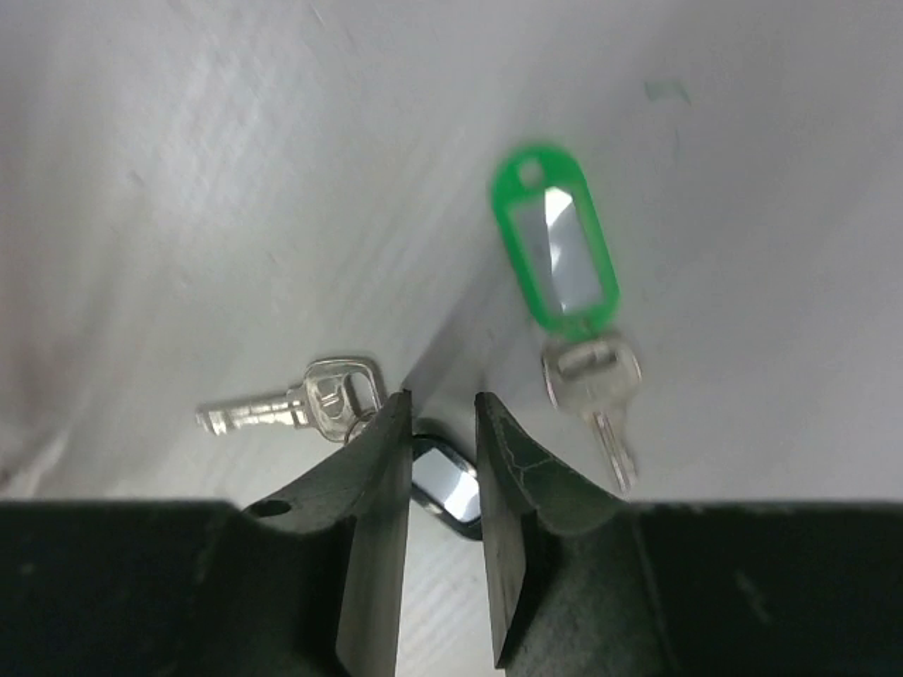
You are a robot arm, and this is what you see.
Which way would a fan aimed from the green-tagged key at (555,261) at the black-tagged key at (346,392) push the air, right or left as seen by the camera?
=> left
Pulling a string tight with the green-tagged key at (555,261) as the anchor and the black-tagged key at (346,392) as the far end, which way does it stretch in the image, right or left?
=> left
